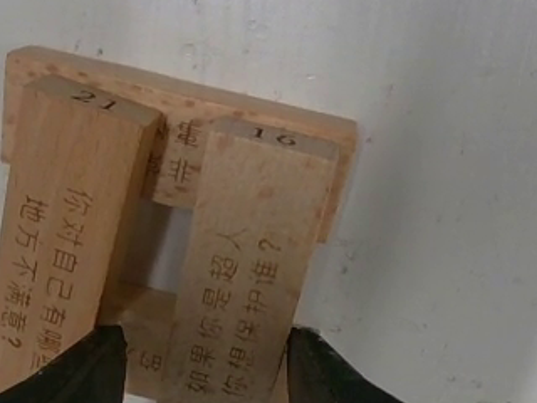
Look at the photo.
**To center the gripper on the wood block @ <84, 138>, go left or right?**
left

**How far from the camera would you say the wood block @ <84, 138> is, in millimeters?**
approximately 124 millimeters

